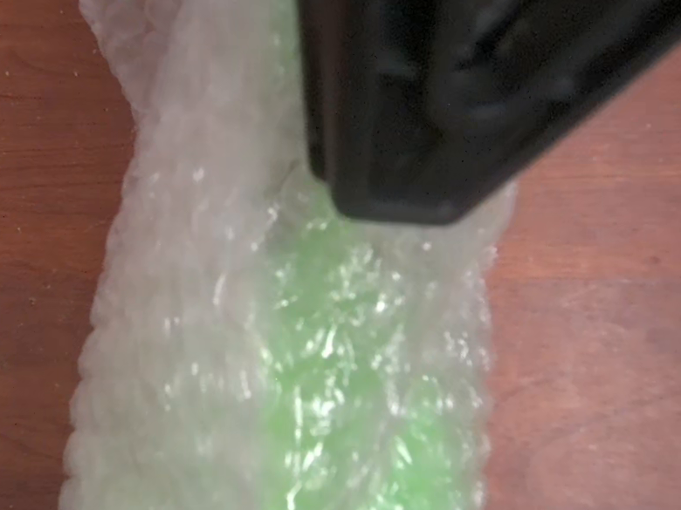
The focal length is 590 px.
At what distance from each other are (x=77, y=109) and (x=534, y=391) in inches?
6.60

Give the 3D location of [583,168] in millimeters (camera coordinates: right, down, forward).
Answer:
(70, -23, 188)

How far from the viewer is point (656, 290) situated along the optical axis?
180 mm

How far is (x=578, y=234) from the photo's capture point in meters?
0.18

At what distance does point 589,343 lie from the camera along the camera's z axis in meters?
0.18

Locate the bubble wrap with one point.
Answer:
(155, 272)

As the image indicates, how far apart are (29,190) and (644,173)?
0.19 m

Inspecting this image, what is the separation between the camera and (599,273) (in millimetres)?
181

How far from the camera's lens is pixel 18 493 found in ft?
0.56

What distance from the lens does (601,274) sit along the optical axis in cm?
18.1

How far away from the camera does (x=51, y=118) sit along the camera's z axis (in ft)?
0.63

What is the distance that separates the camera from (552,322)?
0.586ft

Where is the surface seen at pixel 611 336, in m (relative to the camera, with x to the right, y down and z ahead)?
(0.075, 0.022, 0.178)
